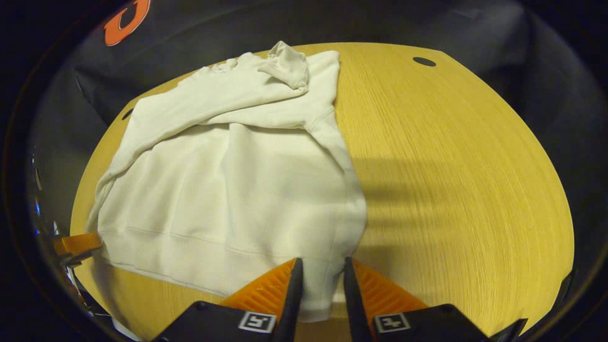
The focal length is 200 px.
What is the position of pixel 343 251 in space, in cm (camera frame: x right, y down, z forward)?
(2.9, 6.8, 13.6)

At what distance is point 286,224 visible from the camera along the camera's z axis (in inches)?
6.03

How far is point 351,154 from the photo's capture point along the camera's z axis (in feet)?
0.627

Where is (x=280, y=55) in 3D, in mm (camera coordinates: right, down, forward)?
(-36, -180, 229)

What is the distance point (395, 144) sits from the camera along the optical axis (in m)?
0.191

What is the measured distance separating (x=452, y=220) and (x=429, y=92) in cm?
23.1

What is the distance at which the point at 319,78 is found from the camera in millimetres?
265

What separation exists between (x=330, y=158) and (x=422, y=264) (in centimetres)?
13.4

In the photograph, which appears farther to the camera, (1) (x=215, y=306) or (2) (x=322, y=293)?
(2) (x=322, y=293)

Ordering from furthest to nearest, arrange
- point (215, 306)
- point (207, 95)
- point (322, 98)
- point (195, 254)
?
point (207, 95)
point (322, 98)
point (195, 254)
point (215, 306)

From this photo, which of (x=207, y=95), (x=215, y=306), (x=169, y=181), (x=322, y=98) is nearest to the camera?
(x=215, y=306)

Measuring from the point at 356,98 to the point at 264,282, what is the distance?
0.256 m

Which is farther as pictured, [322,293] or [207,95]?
[207,95]

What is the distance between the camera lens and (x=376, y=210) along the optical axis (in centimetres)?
15.4

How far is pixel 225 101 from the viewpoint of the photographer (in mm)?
248

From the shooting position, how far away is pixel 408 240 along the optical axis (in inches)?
5.22

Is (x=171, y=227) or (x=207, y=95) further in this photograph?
(x=207, y=95)

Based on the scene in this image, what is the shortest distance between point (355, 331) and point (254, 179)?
15.2 cm

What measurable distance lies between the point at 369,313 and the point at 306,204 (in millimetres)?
109

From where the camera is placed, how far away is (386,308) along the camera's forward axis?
0.068 meters

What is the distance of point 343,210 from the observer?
0.508 ft

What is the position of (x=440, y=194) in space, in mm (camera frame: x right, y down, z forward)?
(124, 23, 150)

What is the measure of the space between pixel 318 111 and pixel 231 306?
21.3 centimetres
